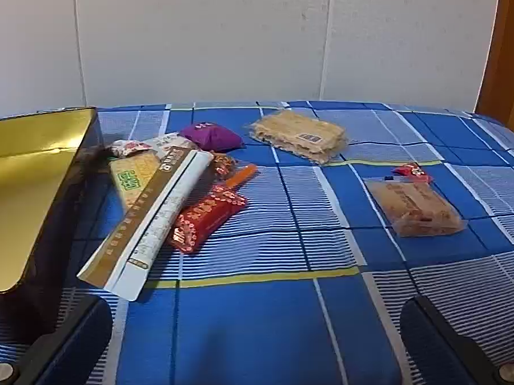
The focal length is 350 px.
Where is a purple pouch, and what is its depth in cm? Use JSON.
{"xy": [212, 136], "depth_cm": 37.5}
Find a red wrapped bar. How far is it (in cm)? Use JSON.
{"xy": [209, 221], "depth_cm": 28.0}
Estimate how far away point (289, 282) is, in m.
0.244
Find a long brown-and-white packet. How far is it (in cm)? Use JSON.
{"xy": [149, 223], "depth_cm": 25.4}
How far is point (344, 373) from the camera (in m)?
0.184
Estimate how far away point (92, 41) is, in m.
0.473
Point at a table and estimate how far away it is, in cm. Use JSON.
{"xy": [320, 309], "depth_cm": 22.5}
